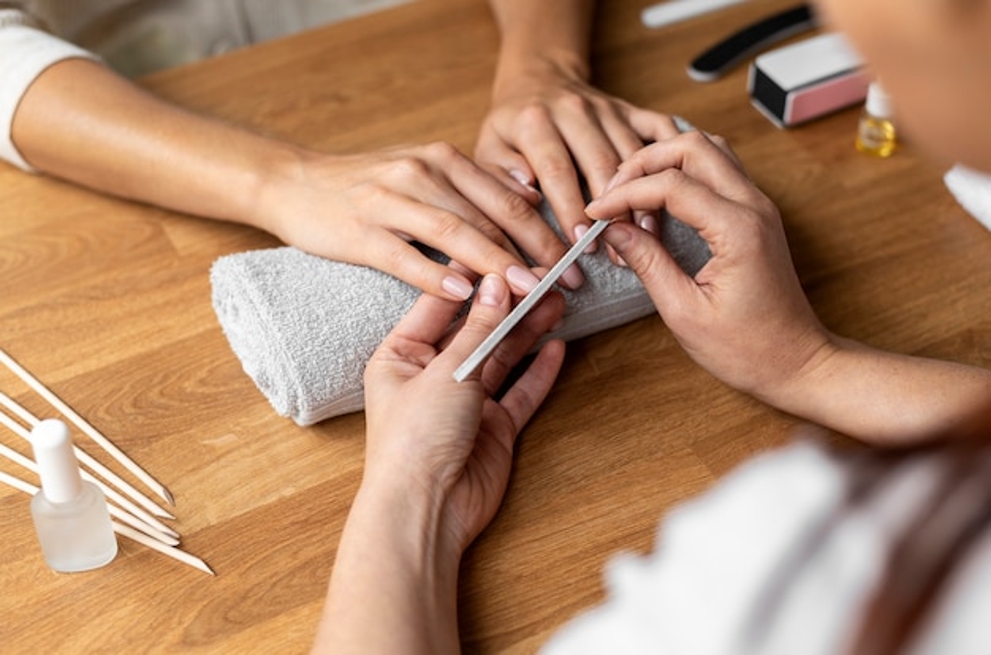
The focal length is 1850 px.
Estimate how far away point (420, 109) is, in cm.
112.6
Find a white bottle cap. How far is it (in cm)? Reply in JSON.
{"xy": [56, 461], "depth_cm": 83.3}
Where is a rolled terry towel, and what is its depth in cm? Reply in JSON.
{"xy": [358, 312], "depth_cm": 93.6}
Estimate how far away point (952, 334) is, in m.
0.976
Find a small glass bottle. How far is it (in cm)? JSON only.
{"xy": [68, 505], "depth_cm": 84.9}
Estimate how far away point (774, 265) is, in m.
0.930
